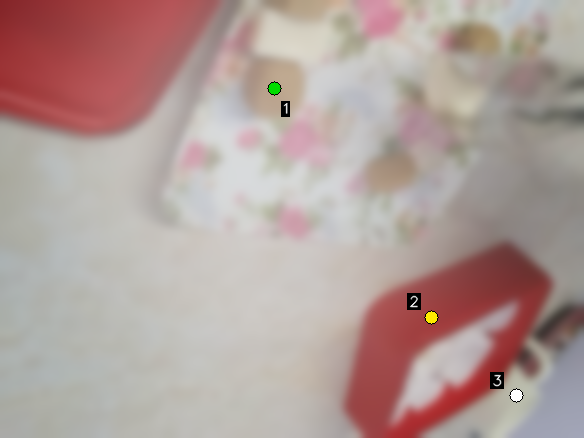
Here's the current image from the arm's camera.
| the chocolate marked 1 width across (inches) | 1.1 |
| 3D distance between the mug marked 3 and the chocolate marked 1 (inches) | 20.5 |
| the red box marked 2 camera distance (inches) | 16.5 |
